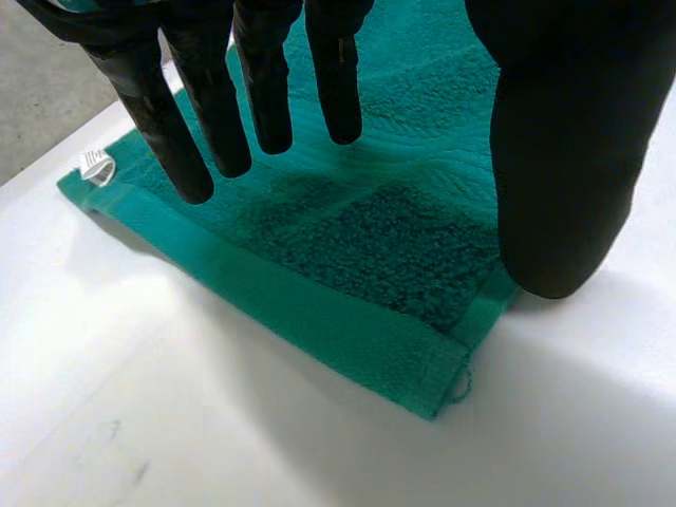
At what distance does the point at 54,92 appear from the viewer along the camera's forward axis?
54.1cm

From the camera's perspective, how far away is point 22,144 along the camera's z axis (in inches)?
20.75

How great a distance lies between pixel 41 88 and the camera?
532mm

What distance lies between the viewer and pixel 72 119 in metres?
0.557

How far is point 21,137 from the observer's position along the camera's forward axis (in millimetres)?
525

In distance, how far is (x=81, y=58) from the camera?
550mm

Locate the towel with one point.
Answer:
(350,221)

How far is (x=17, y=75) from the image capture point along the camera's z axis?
513 millimetres

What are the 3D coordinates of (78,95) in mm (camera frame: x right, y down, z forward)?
(-354, -220, 559)

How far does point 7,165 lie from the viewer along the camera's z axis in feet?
1.718
